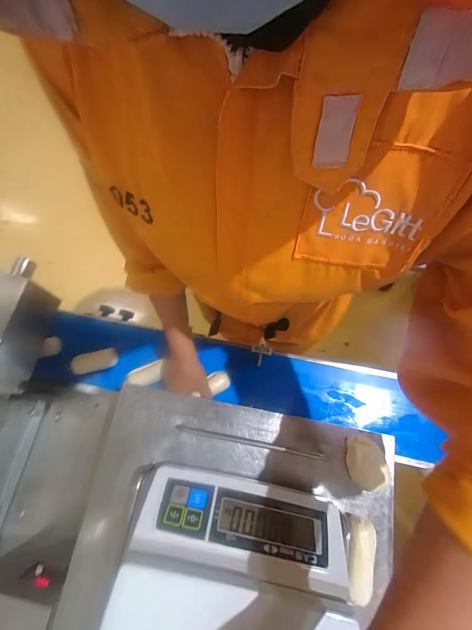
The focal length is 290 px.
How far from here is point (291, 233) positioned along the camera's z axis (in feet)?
0.71

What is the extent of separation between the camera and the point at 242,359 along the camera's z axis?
644mm

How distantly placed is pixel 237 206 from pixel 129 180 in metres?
0.11

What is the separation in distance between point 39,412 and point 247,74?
2.432 ft

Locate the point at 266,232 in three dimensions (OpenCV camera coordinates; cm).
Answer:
(2.4, -6.4, 22.1)

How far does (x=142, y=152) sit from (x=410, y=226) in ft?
0.67

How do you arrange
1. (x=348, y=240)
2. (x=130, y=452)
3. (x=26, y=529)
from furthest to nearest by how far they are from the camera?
(x=26, y=529)
(x=130, y=452)
(x=348, y=240)

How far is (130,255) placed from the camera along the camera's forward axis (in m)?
0.42

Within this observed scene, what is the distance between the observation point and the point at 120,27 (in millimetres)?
143

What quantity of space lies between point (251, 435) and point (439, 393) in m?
0.25

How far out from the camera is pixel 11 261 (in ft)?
1.82

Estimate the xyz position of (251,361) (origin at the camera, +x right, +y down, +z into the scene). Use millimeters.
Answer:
(36, 104, 640)

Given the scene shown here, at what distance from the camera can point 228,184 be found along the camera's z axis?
0.20 m

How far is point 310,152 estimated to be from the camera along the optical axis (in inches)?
6.63

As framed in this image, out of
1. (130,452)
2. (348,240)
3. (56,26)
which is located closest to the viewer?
(56,26)

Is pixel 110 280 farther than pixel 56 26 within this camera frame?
Yes

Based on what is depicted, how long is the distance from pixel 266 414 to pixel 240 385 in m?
0.20

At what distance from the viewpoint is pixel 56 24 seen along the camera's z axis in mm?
144

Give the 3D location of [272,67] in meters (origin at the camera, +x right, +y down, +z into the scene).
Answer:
(0.018, -0.122, 0.141)

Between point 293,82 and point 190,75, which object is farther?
point 190,75

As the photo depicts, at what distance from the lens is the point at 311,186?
187 mm

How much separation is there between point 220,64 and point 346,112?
74mm
